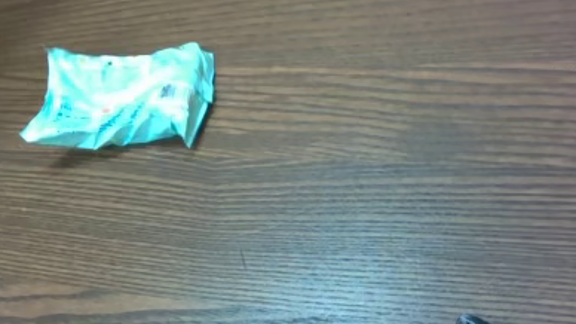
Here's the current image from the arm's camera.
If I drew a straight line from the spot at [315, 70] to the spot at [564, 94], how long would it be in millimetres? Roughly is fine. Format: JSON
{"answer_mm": 144}
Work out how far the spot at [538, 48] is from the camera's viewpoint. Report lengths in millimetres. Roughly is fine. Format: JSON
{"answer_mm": 321}
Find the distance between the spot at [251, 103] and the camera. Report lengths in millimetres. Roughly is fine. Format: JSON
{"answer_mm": 321}
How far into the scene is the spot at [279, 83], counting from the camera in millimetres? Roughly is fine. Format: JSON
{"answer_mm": 326}
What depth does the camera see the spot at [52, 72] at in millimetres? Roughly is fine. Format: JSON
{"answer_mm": 299}
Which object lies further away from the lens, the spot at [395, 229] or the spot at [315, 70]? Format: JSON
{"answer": "spot at [315, 70]"}
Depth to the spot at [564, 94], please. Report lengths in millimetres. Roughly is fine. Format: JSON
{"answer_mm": 303}
